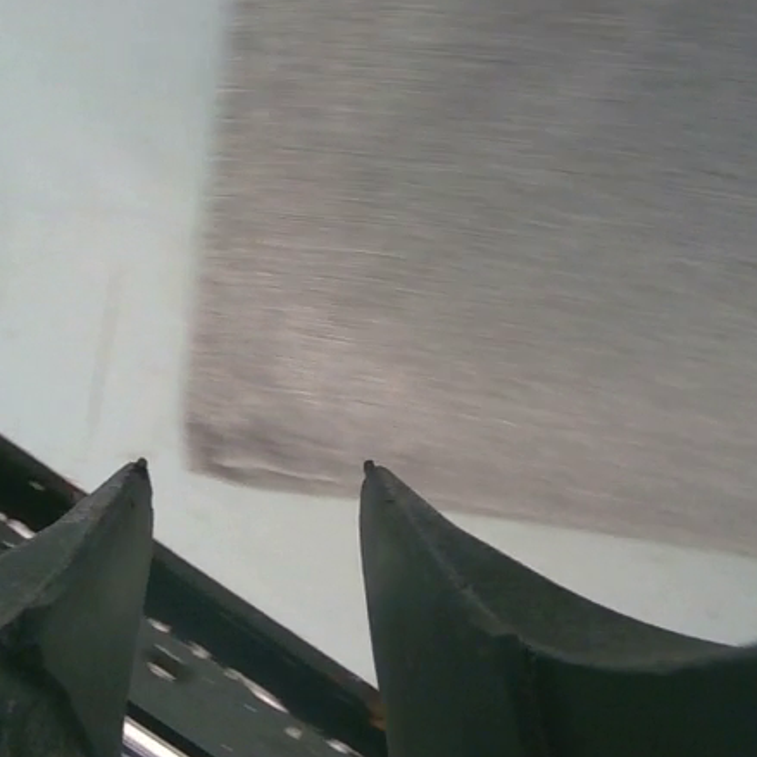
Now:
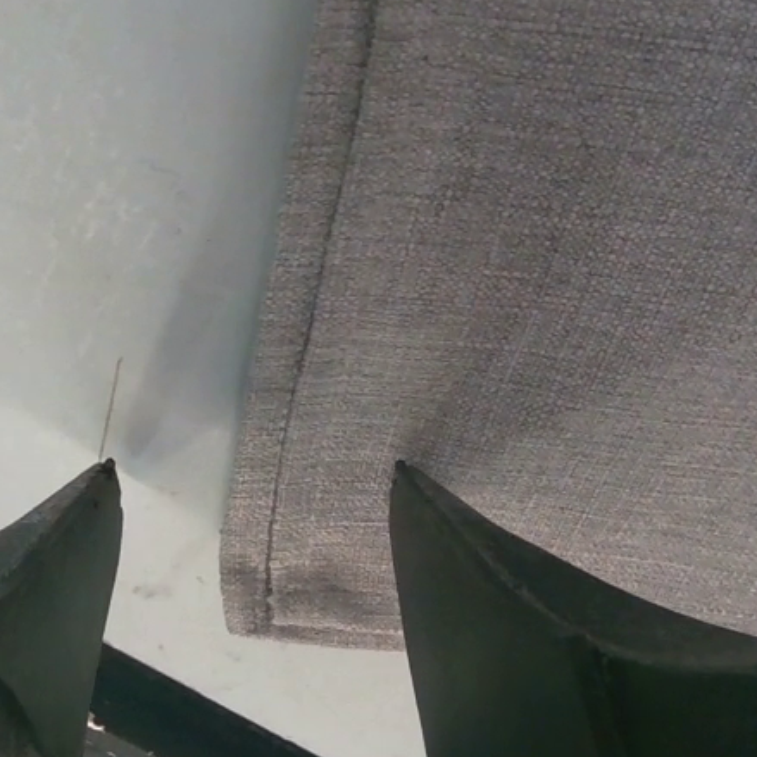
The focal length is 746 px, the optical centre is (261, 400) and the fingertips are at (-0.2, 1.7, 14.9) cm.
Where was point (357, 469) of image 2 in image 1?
[274, 347]
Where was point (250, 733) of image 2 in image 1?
[213, 589]
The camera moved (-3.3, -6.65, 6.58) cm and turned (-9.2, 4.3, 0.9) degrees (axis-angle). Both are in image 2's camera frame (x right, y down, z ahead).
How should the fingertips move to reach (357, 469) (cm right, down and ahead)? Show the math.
In image 1: (274, 347)
Lens distortion: small
Without the rotation = (274, 347) rotated by (9.2, -4.3, -0.9) degrees = (216, 224)
Disparity in y = 224 - 469 = -245 px
Pixels from centre = 224 - 400 = -176 px
Depth = (focal length × move down - pixels from centre × move ahead) / disparity = (746 × (-6.65) - (-176) × 6.58) / (-245) = (-4960.9 - (-1158.08)) / (-245) = -3802.82 / (-245) = 15.5 cm
Right of the camera = (x - centre x) × depth / focal length = (357 - 261) × 15.5 / 746 = 2.0 cm
Down from the camera = (y - centre y) × depth / focal length = (469 - 400) × 15.5 / 746 = 1.4 cm
Offset = (right, down, depth) - fingertips = (2.0, 1.4, 15.5) - (-0.2, 1.7, 14.9) = (2.2, -0.3, 0.6) cm
Between the fingers? maybe
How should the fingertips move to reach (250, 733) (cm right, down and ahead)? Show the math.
In image 1: (213, 589)
Lens distortion: small
Without the rotation = (213, 589) rotated by (9.2, -4.3, -0.9) degrees = (160, 468)
Disparity in y = 468 - 733 = -265 px
Pixels from centre = 468 - 400 = 68 px
Depth = (focal length × move down - pixels from centre × move ahead) / disparity = (746 × (-6.65) - 68 × 6.58) / (-265) = (-4960.9 - 447.44) / (-265) = -5408.34 / (-265) = 20.4 cm
Right of the camera = (x - centre x) × depth / focal length = (250 - 261) × 20.4 / 746 = -0.3 cm
Down from the camera = (y - centre y) × depth / focal length = (733 - 400) × 20.4 / 746 = 9.1 cm
Offset = (right, down, depth) - fingertips = (-0.3, 9.1, 20.4) - (-0.2, 1.7, 14.9) = (-0.1, 7.4, 5.5) cm
Between the fingers? no
